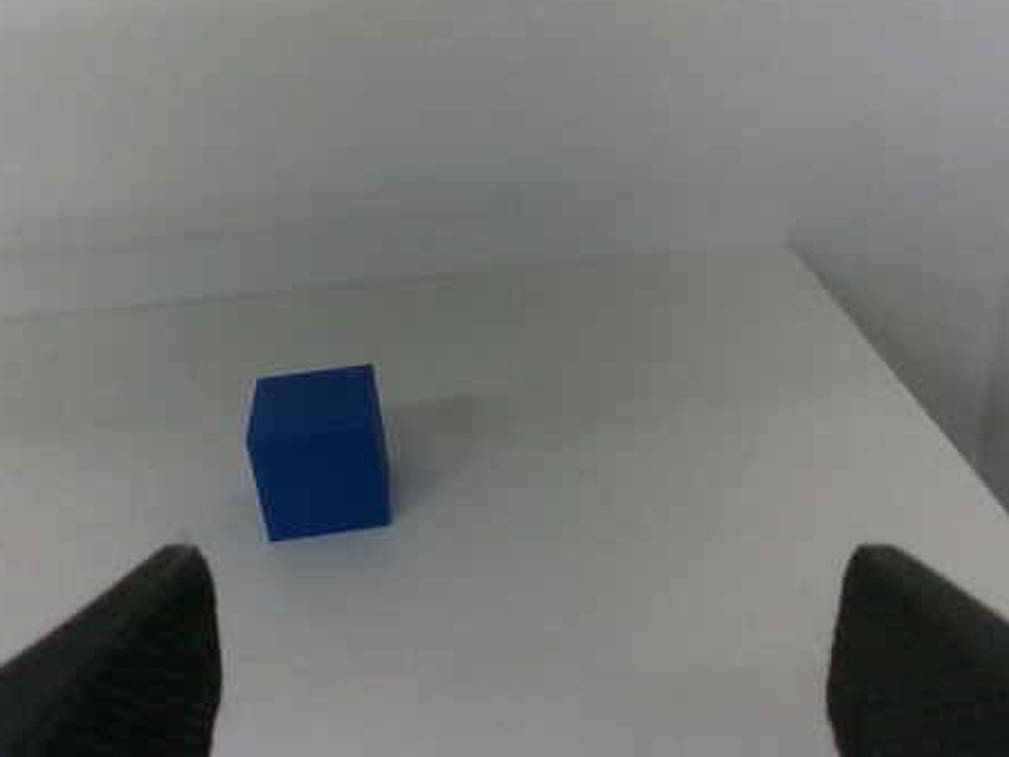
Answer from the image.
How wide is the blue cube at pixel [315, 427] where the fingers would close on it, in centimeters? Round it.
5 cm.
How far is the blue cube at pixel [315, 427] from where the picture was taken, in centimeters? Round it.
39 cm.
